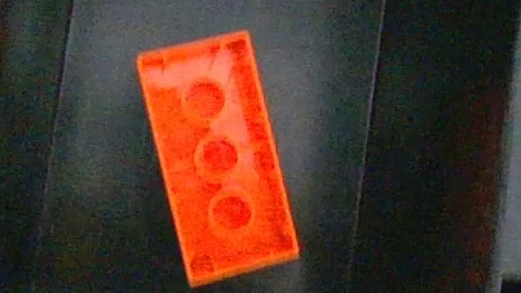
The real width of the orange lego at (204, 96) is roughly 3.1 cm.
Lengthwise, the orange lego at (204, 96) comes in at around 6.4 cm.
